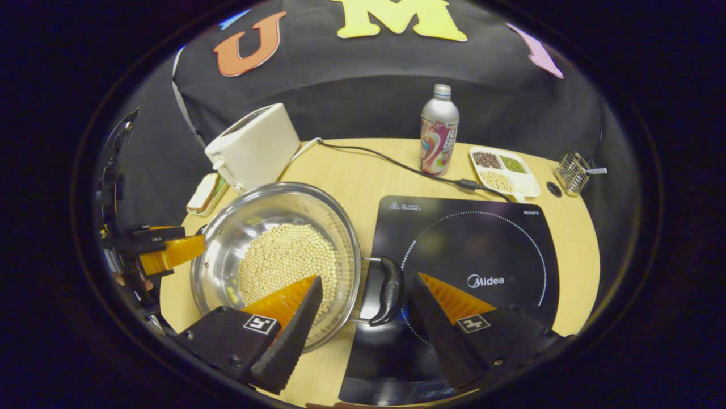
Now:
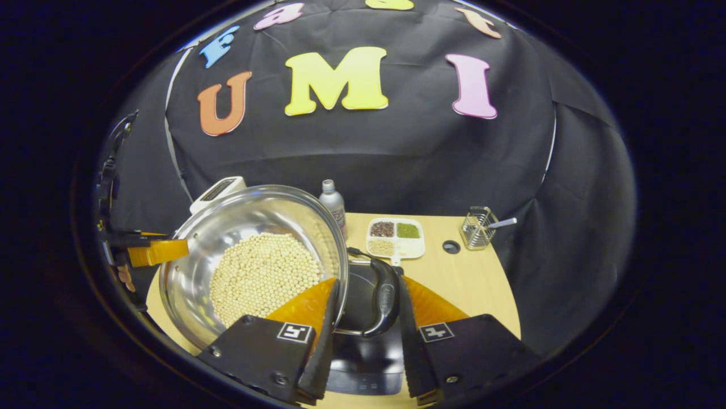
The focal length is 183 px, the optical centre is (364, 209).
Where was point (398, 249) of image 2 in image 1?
[515, 185]
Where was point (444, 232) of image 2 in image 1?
[544, 173]
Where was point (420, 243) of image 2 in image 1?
[532, 180]
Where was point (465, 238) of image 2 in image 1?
[564, 181]
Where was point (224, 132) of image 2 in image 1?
[252, 67]
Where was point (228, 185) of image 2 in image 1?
[266, 115]
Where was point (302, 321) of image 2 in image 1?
on the gripper
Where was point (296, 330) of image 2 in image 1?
on the gripper
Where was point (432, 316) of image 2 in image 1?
on the gripper
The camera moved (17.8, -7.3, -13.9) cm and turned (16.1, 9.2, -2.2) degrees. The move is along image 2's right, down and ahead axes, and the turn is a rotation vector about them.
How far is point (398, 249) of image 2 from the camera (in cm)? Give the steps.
Match in image 1: (515, 185)
Lens distortion: too large to triangulate
Estimated depth ≈ 46.6 cm
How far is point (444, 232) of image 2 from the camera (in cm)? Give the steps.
Match in image 1: (544, 173)
Lens distortion: too large to triangulate
Estimated depth ≈ 52.5 cm
